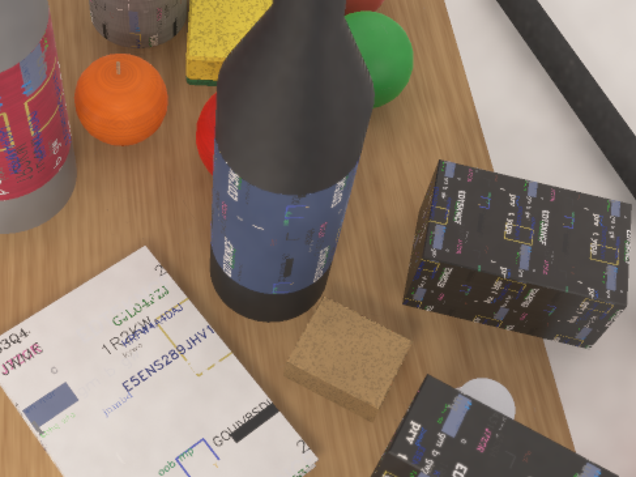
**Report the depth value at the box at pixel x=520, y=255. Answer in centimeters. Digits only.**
58.8

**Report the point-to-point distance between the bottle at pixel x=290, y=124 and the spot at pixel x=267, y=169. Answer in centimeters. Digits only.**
3.2

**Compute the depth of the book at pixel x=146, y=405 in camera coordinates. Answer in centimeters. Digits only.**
57.1

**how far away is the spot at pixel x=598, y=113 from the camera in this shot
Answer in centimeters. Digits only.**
70.1

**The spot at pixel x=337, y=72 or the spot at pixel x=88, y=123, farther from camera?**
spot at pixel x=88, y=123

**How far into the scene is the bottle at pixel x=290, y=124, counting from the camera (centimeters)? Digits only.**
44.9

